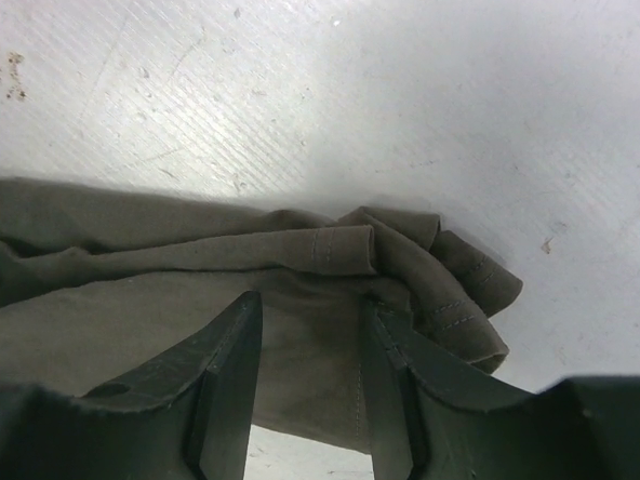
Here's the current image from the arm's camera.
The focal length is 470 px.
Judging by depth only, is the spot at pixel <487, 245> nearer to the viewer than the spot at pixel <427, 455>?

No.

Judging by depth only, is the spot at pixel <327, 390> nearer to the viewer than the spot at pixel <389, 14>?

No.

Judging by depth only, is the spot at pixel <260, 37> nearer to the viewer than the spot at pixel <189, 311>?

Yes.

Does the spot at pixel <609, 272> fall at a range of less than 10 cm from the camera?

No.

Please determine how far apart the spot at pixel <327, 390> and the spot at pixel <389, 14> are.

12.8 cm.

